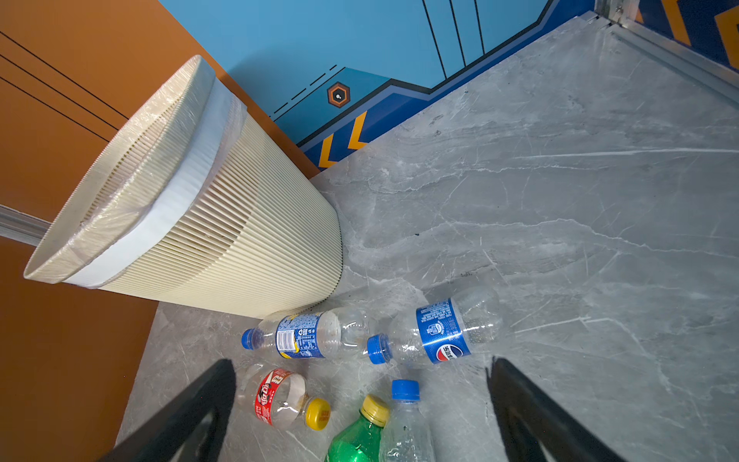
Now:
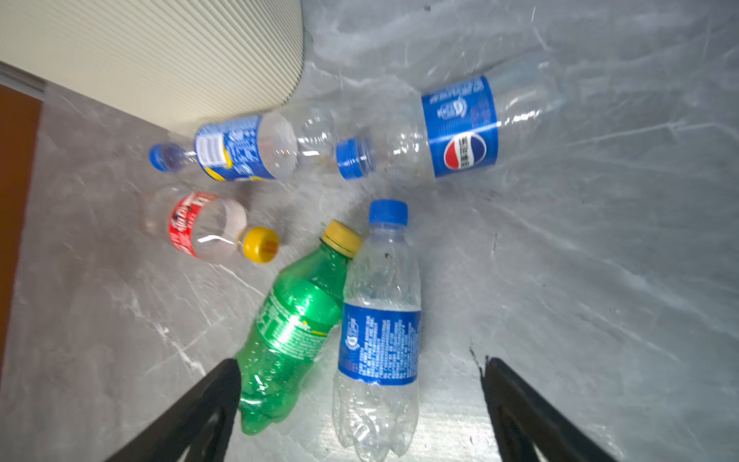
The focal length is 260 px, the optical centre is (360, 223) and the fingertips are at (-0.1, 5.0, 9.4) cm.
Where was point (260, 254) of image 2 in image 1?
[317, 422]
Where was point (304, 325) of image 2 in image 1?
out of view
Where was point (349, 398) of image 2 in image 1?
out of view
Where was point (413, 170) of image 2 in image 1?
[416, 360]
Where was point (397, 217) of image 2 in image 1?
[411, 394]
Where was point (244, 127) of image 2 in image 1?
[308, 326]
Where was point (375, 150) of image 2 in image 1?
[393, 342]
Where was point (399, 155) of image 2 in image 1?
[407, 348]
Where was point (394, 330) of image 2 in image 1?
out of view
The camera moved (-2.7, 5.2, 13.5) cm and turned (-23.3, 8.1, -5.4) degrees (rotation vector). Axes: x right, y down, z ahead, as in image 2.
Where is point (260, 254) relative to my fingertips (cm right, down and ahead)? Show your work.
In image 1: (317, 422)
Lens distortion: small, but non-square pixels can throw off triangulation
Depth ~ 22.5 cm
Right of the camera ~ -8.7 cm
Down from the camera ~ 2.5 cm
From the fingertips = (right, down, depth) - fingertips = (-8.7, 2.5, 22.5) - (-0.1, 5.0, 9.4) = (-8.6, -2.5, 13.1) cm
Would closing now pinch that exact spot? no
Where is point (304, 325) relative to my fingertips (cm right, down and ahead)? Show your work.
In image 1: out of view, so can't triangulate
Depth ~ 18.1 cm
Right of the camera ~ -3.9 cm
Down from the camera ~ 6.6 cm
From the fingertips = (right, down, depth) - fingertips = (-3.9, 6.6, 18.1) - (-0.1, 5.0, 9.4) = (-3.8, 1.6, 8.7) cm
Would closing now pinch that exact spot? no
